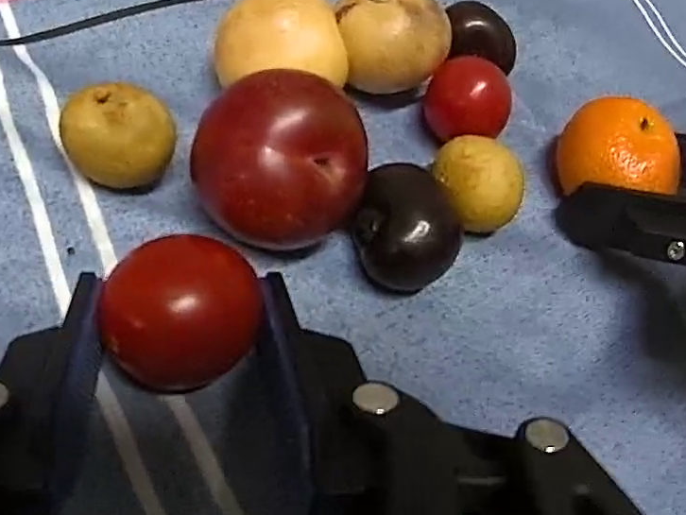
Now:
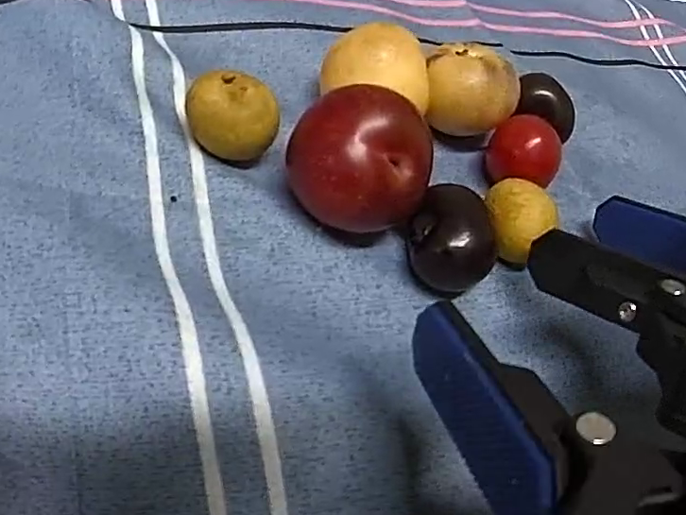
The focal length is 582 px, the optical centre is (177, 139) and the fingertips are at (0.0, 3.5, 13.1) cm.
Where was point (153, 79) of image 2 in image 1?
[20, 108]
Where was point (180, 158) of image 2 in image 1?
[67, 199]
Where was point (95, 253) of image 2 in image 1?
out of view
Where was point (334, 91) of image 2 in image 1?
[235, 84]
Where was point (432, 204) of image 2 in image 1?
[375, 194]
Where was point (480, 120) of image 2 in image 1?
[412, 73]
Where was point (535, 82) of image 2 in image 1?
[464, 13]
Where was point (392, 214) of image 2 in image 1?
[331, 219]
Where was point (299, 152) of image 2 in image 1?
[205, 168]
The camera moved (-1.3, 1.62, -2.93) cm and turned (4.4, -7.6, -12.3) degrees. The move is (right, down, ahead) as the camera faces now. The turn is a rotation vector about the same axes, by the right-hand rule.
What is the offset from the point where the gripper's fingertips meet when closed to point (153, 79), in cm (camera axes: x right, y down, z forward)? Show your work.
In image 1: (20, 108)
Lens distortion: small
Without the rotation = (20, 108) rotated by (-4.4, 7.6, 12.3) degrees = (105, 129)
Disparity in y = 129 - 79 = 50 px
Pixels from centre = 129 - 139 = -10 px
Depth = (focal length * move down - pixels from centre * move ahead) / disparity = (582 * 1.62 - (-10) * (-2.93)) / 50 = (942.84 - 29.3) / 50 = 913.54 / 50 = 18.3 cm
Right of the camera = (x - centre x) * depth / focal length = (153 - 177) * 18.3 / 582 = -0.8 cm
Down from the camera = (y - centre y) * depth / focal length = (79 - 139) * 18.3 / 582 = -1.9 cm
From the fingertips = (right, down, depth) - fingertips = (-0.8, -1.9, 18.3) - (0.0, 3.5, 13.1) = (-0.8, -5.4, 5.2) cm
Is that point where the fingertips would close? no
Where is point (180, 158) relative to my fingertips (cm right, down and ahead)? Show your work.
In image 1: (67, 199)
Lens distortion: small
Without the rotation = (67, 199) rotated by (-4.4, 7.6, 12.3) degrees = (129, 226)
Disparity in y = 226 - 158 = 68 px
Pixels from centre = 226 - 139 = 87 px
Depth = (focal length * move down - pixels from centre * move ahead) / disparity = (582 * 1.62 - 87 * (-2.93)) / 68 = (942.84 - (-254.91)) / 68 = 1197.75 / 68 = 17.6 cm
Right of the camera = (x - centre x) * depth / focal length = (180 - 177) * 17.6 / 582 = 0.1 cm
Down from the camera = (y - centre y) * depth / focal length = (158 - 139) * 17.6 / 582 = 0.6 cm
From the fingertips = (right, down, depth) - fingertips = (0.1, 0.6, 17.6) - (0.0, 3.5, 13.1) = (0.1, -2.9, 4.5) cm
Is that point where the fingertips would close? no
